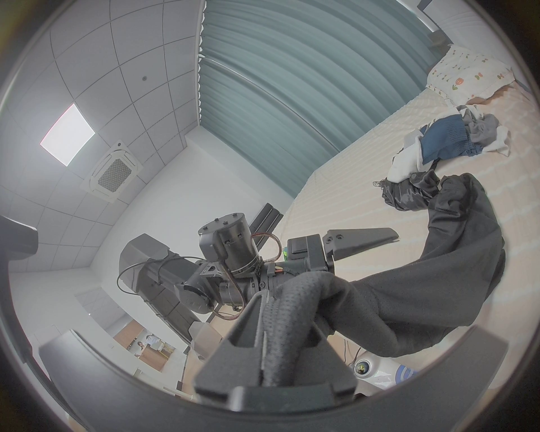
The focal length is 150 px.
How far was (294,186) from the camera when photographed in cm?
289.1

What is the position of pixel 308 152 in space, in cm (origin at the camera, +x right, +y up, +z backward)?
(57.9, 94.9, -202.4)

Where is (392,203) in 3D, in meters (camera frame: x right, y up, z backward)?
(0.412, 0.044, -0.397)

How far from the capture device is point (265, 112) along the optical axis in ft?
6.01

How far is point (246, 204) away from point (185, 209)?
4.355 ft

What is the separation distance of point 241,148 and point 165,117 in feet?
5.17

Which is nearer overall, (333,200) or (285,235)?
(333,200)

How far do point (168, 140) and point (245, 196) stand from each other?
2037 millimetres

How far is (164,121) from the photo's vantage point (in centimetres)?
193.3

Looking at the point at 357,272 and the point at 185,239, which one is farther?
the point at 185,239

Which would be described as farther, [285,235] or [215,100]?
[215,100]

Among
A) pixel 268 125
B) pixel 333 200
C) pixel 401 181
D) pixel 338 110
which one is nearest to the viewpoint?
pixel 401 181

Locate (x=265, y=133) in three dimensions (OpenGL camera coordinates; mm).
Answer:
(-56, 1341, -2175)

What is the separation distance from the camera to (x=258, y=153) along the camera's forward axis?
2.67m

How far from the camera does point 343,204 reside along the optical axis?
721mm

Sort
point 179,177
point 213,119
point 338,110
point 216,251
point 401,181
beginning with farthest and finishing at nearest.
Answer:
point 179,177
point 213,119
point 338,110
point 401,181
point 216,251

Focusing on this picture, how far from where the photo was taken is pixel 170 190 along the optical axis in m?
2.78

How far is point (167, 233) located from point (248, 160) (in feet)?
7.60

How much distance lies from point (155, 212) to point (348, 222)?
3439 millimetres

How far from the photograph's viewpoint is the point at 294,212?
4.526 ft

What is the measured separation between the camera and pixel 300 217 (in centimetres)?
115.0

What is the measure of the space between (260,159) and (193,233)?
203.6cm

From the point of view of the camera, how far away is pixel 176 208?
2.78 meters
